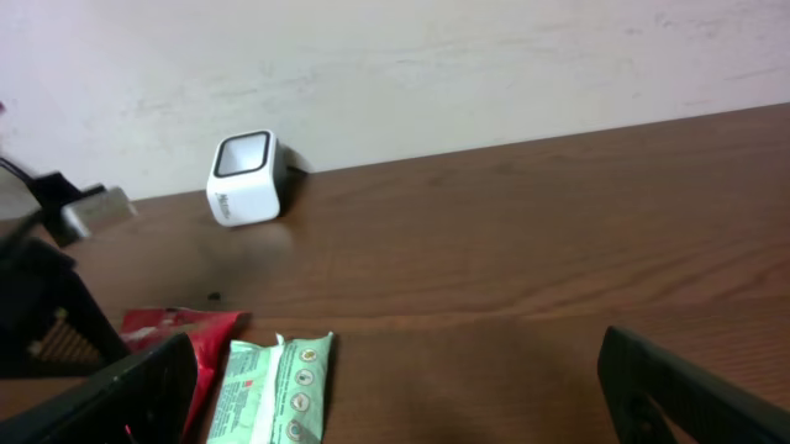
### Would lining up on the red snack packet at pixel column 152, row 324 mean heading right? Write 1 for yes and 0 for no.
0

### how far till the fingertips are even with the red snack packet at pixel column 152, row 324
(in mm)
about 212 mm

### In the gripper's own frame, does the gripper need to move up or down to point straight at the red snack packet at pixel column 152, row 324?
down

